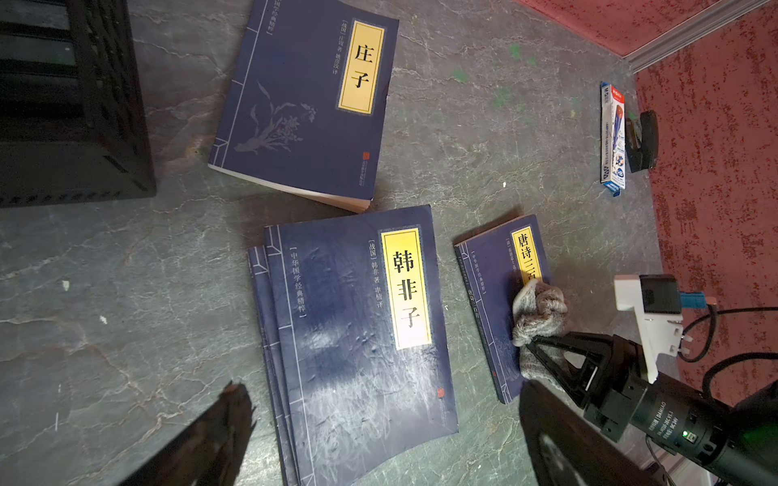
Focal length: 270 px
hand lined up w/ the book at [301, 125] to within 50 mm?
a) Yes
b) No
b
How far apart are the fingertips and the yellow title label at [522, 235]?
a) 643 mm
b) 328 mm
c) 167 mm
d) 1262 mm
b
how much to nudge the hand left or right for the cloth at [539, 302]
a) 189 mm left
b) 189 mm right
b
